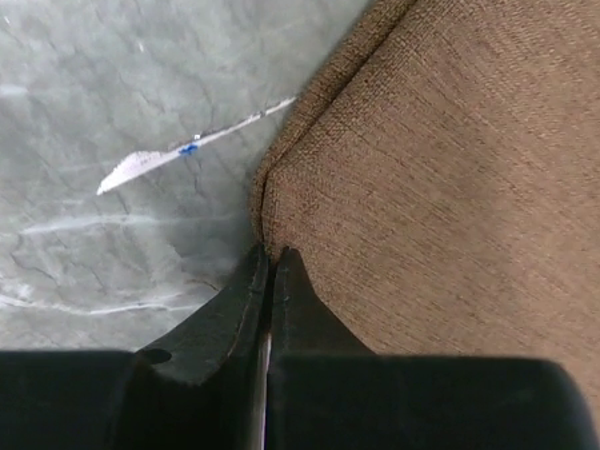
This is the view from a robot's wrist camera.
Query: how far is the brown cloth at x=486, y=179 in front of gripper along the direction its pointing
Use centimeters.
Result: 2.3 cm.
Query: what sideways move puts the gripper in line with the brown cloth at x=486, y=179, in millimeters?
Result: Right 63 mm.
